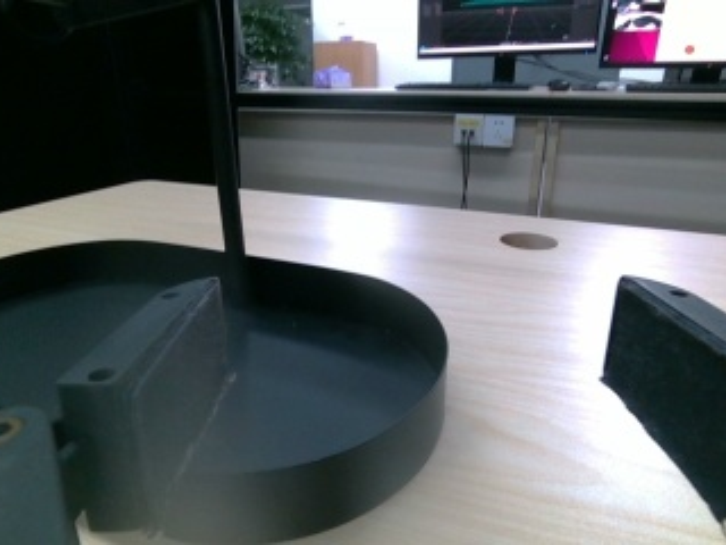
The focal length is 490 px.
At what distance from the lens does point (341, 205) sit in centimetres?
56.3

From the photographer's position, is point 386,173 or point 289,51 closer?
point 386,173

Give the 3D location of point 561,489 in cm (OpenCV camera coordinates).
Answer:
(7.0, 7.7, 17.3)

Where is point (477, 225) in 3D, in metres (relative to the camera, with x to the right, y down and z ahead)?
(0.111, -0.045, 0.473)

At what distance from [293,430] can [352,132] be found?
138.8 cm

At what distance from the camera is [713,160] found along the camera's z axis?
3.697ft

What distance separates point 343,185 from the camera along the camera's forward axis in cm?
157.2

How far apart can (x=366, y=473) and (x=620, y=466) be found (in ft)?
0.323

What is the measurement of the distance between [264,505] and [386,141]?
4.611 ft

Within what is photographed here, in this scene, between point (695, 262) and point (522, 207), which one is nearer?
point (695, 262)

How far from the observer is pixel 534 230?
0.455 m

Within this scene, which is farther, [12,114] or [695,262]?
[12,114]

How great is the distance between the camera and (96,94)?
1.048 metres

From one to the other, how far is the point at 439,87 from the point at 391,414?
136.4 cm

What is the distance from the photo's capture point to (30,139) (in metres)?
0.953

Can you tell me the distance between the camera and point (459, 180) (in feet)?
4.709

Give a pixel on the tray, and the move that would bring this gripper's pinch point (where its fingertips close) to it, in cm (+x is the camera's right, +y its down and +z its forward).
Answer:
[348, 455], offset (-1.6, 4.9, 3.9)

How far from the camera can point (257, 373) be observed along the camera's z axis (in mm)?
239
